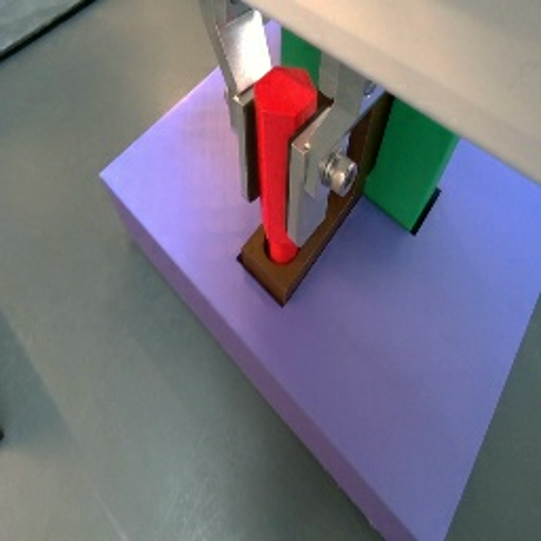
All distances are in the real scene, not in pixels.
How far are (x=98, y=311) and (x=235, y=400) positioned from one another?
4.26 inches

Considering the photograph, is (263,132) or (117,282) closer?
(263,132)

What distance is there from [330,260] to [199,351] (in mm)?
98

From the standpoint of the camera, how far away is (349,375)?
0.156 metres

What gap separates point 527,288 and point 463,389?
61mm

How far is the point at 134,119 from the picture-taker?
0.985 ft

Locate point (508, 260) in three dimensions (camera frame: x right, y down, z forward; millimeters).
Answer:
(134, -4, 179)

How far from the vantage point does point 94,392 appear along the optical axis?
0.208m

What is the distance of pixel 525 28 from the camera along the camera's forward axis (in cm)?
5.2

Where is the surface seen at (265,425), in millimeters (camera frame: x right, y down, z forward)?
(0, 71, 200)

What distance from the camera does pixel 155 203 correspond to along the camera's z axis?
196mm

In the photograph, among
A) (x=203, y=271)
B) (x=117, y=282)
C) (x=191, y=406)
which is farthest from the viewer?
(x=117, y=282)

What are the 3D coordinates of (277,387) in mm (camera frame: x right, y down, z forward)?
(7, 44, 163)

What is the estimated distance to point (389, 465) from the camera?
0.463 ft

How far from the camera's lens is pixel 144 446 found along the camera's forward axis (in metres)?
0.196

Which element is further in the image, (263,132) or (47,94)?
(47,94)

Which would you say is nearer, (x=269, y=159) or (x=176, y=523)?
(x=269, y=159)

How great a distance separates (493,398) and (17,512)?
25.3 centimetres

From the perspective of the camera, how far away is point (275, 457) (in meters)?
0.193

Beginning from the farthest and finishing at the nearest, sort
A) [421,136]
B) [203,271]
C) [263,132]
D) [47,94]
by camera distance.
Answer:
[47,94] → [203,271] → [421,136] → [263,132]

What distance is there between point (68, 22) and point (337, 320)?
1.271 ft

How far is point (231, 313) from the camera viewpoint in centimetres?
16.9

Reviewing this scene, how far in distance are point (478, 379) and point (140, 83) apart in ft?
1.075
